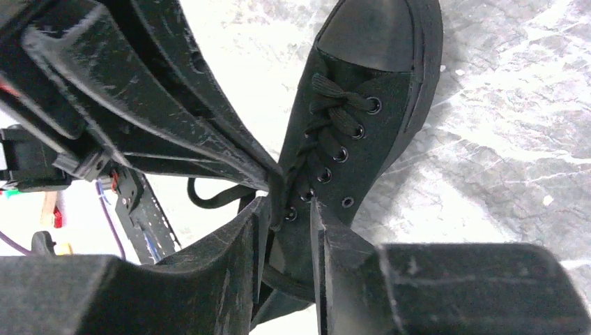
Input: I'd like the distance from the camera to point (530, 164).
Output: 162 mm.
Input: For point (530, 199) and point (217, 133), how much farther from the camera is the first?
Output: 23 mm.
Input: Find the depth of point (325, 151).
Output: 181 mm.
Input: i need the depth for point (398, 82)
Output: 162 mm.
Input: Who's farther from the camera here, point (220, 51) or point (548, 225)?
Output: Point (220, 51).
